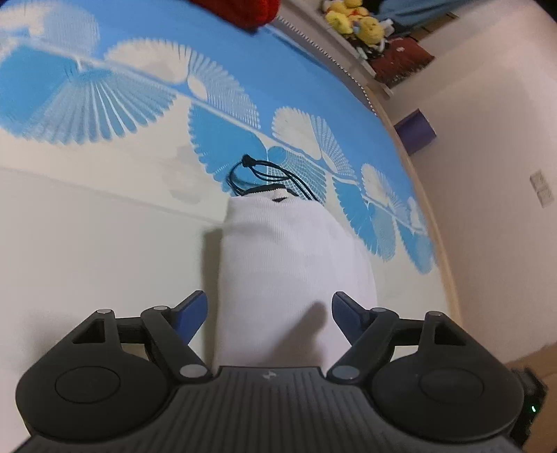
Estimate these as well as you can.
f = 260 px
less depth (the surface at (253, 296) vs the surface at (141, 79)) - The surface at (253, 296)
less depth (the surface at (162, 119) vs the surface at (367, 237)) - The surface at (162, 119)
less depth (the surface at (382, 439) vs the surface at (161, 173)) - The surface at (382, 439)
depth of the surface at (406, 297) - 53 centimeters
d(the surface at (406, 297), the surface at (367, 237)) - 18 centimeters
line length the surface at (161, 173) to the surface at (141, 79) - 17 centimeters
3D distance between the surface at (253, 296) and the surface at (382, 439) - 14 centimeters
